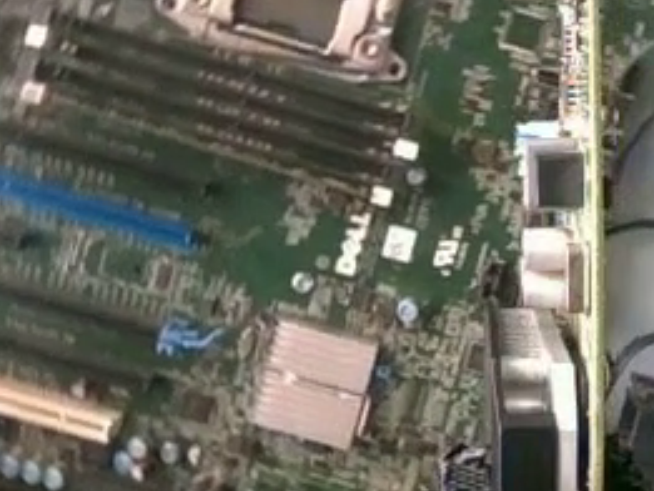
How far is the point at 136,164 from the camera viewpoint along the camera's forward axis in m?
0.411

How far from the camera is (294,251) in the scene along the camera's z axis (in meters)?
0.408

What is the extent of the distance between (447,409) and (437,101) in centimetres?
12.6

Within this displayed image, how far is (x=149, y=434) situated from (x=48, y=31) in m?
0.165

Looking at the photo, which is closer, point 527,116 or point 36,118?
point 527,116

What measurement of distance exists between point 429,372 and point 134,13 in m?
0.186

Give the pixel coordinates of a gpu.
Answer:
(555, 336)

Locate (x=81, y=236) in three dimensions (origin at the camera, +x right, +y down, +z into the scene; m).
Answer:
(-0.097, -0.004, 0.419)

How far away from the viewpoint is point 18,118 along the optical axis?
1.369 feet

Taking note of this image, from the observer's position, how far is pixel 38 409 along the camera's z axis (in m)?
0.416

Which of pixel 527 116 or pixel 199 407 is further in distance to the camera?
pixel 199 407

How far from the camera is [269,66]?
15.72 inches

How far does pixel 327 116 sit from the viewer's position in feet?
1.305

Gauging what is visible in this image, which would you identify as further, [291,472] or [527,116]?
[291,472]

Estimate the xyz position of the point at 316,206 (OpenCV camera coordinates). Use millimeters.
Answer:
(-3, -16, 405)

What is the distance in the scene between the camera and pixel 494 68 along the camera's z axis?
0.390 metres

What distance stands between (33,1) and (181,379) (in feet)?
0.534

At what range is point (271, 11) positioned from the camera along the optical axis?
0.397 meters
